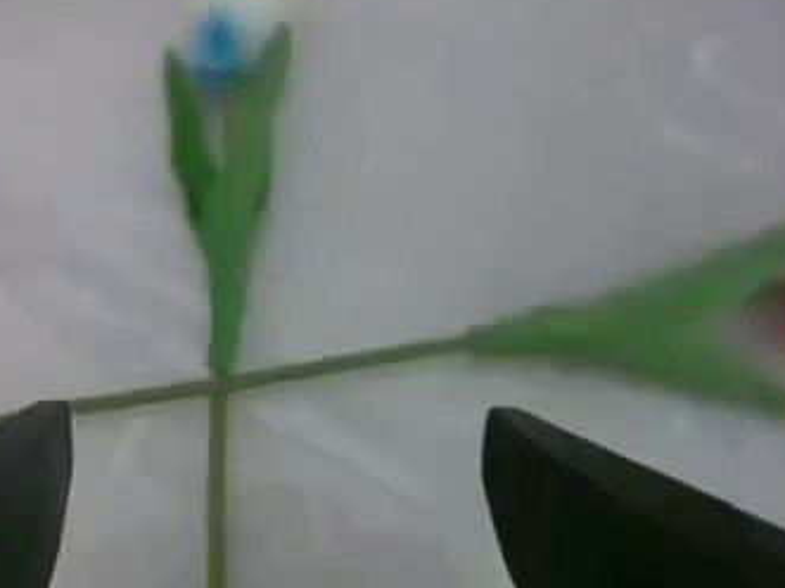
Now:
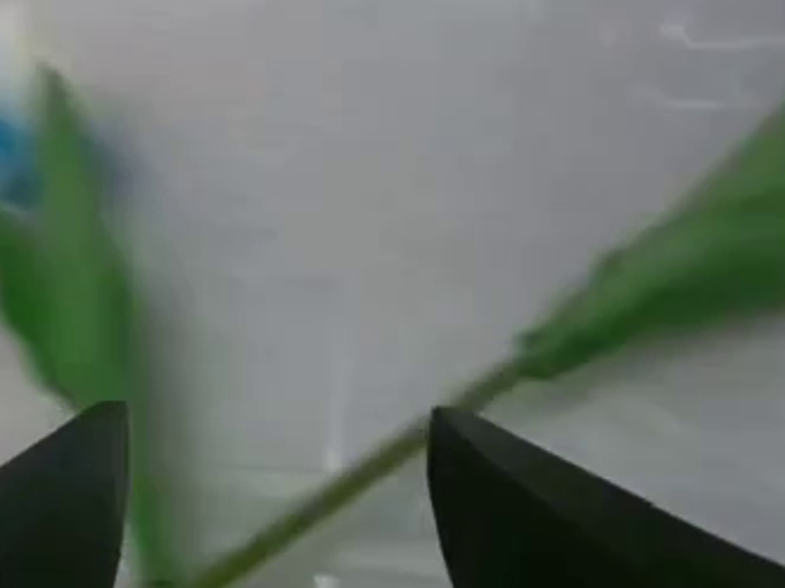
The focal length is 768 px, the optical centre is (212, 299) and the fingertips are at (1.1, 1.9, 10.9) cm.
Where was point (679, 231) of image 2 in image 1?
[584, 315]
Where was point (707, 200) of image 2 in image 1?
[607, 307]
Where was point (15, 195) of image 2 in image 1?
[210, 77]
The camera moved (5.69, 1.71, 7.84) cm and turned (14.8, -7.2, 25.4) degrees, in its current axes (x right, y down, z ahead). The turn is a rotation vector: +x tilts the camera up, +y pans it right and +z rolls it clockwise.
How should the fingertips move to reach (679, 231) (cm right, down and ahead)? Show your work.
Match in image 1: (584, 315)
Lens distortion: small
Corrected for the turn = (584, 315) rotated by (-14.8, 7.2, -25.4) degrees = (727, 320)
Shift in y = 320 − 231 = 89 px
Pixels from centre = 320 − 299 = 21 px
Depth = (focal length × move down − pixels from centre × move ahead) / shift = (768 × 1.71 − 21 × 7.84) / 89 = (1313.28 − 164.64) / 89 = 1148.64 / 89 = 12.9 cm
Right of the camera = (x − centre x) × depth / focal length = (679 − 212) × 12.9 / 768 = 7.8 cm
Down from the camera = (y − centre y) × depth / focal length = (231 − 299) × 12.9 / 768 = -1.1 cm
From the fingertips = (right, down, depth) − fingertips = (7.8, -1.1, 12.9) − (1.1, 1.9, 10.9) = (6.7, -3.0, 2.0) cm
Between the fingers? no
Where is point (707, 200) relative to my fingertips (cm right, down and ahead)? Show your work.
Match in image 1: (607, 307)
Lens distortion: small
Corrected for the turn = (607, 307) rotated by (-14.8, 7.2, -25.4) degrees = (745, 301)
Shift in y = 301 − 200 = 101 px
Pixels from centre = 301 − 299 = 2 px
Depth = (focal length × move down − pixels from centre × move ahead) / shift = (768 × 1.71 − 2 × 7.84) / 101 = (1313.28 − 15.68) / 101 = 1297.6 / 101 = 12.8 cm
Right of the camera = (x − centre x) × depth / focal length = (707 − 212) × 12.8 / 768 = 8.2 cm
Down from the camera = (y − centre y) × depth / focal length = (200 − 299) × 12.8 / 768 = -1.7 cm
From the fingertips = (right, down, depth) − fingertips = (8.2, -1.7, 12.8) − (1.1, 1.9, 10.9) = (7.1, -3.6, 1.9) cm
Between the fingers? no
